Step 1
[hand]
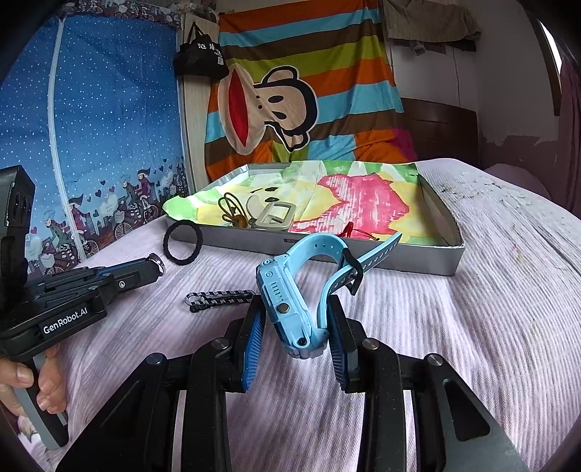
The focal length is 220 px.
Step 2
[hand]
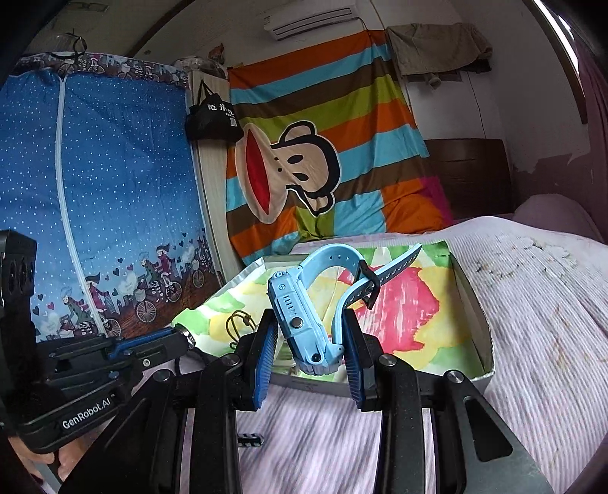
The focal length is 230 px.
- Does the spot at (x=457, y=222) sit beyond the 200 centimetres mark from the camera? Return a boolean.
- false
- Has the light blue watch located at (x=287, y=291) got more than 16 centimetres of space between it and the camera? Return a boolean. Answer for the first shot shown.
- false
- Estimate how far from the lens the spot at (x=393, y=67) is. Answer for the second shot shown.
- 118.5 centimetres or so.
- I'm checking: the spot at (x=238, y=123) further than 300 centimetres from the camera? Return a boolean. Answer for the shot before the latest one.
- false
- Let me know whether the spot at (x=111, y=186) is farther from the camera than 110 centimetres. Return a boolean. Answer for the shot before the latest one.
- false
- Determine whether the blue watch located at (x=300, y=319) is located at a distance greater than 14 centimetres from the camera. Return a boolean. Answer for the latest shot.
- false
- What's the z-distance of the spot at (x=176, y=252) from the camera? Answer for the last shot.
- 95.9 centimetres or so.
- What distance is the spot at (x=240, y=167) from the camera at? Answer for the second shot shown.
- About 139.1 centimetres from the camera.
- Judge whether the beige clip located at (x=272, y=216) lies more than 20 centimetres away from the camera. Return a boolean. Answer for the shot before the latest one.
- true
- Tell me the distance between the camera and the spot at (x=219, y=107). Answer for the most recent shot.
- Around 108.2 centimetres.
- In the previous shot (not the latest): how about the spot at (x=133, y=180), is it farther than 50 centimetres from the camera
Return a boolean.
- true
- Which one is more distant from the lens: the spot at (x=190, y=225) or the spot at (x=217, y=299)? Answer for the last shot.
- That would be the spot at (x=190, y=225).
